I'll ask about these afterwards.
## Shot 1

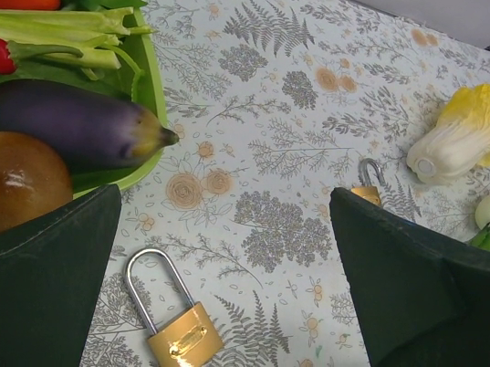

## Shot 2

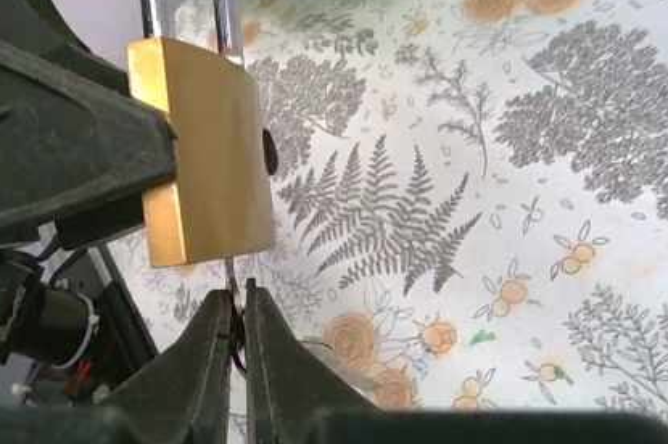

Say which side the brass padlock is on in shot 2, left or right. left
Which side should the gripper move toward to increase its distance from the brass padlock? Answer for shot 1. left
